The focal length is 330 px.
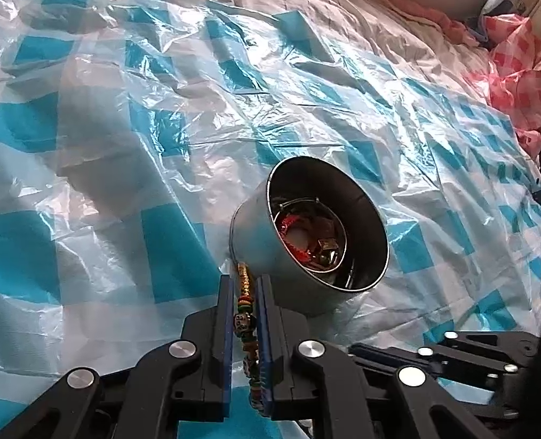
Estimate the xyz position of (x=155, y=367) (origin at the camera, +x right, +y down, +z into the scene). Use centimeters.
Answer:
(-2.6, 3.5, 6.9)

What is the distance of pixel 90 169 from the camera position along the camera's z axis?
0.18 meters

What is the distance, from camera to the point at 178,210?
0.608ft

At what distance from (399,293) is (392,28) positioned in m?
0.77

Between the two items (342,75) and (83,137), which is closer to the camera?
(83,137)

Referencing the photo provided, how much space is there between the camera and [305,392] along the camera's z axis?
7.1 centimetres

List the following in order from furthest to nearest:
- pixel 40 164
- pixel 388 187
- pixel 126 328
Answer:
pixel 388 187 > pixel 40 164 > pixel 126 328

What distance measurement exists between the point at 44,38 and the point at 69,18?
4.5cm

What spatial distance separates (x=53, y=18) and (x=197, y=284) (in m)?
0.32

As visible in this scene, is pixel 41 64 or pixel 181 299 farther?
pixel 41 64

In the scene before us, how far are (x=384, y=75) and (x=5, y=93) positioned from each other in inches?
21.55

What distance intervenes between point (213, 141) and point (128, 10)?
234mm

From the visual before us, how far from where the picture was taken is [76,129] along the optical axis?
0.19 metres

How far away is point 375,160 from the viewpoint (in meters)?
0.36

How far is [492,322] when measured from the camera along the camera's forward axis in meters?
0.30

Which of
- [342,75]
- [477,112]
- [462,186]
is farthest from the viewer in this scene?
[477,112]

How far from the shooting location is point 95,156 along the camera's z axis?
187mm

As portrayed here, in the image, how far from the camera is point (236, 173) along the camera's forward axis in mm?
242

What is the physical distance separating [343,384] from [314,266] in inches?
5.84

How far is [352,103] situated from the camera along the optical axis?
415 mm

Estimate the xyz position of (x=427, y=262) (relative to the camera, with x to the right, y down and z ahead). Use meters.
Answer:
(0.153, 0.043, 0.293)

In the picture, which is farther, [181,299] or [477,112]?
[477,112]

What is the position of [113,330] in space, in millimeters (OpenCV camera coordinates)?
(-78, 57, 146)
